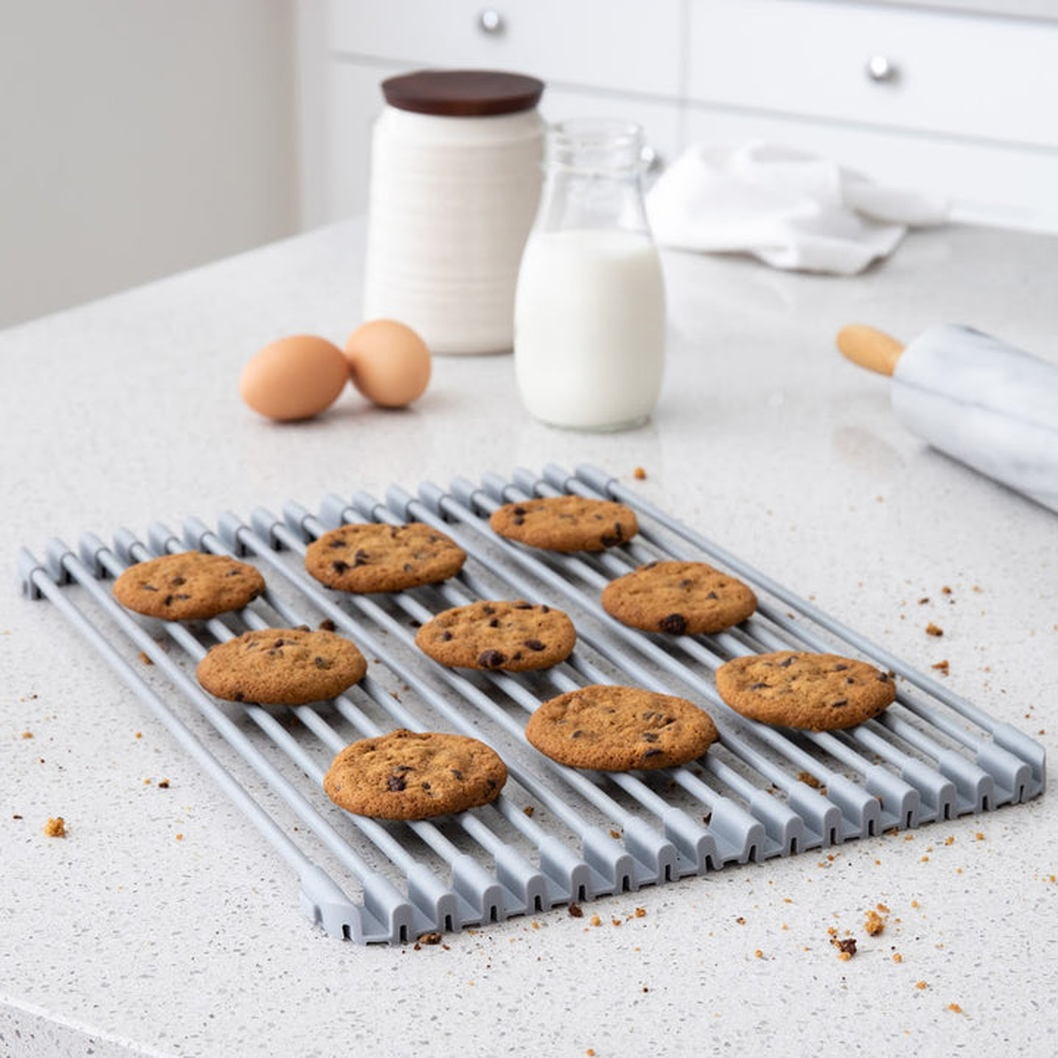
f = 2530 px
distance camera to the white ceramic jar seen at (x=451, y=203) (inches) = 54.5
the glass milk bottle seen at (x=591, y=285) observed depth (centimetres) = 128.4
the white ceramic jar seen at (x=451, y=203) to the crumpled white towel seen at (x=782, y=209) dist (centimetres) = 28.0
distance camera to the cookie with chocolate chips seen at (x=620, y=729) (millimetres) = 994
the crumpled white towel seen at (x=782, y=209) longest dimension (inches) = 7.3
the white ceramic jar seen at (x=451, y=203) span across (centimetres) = 9.1
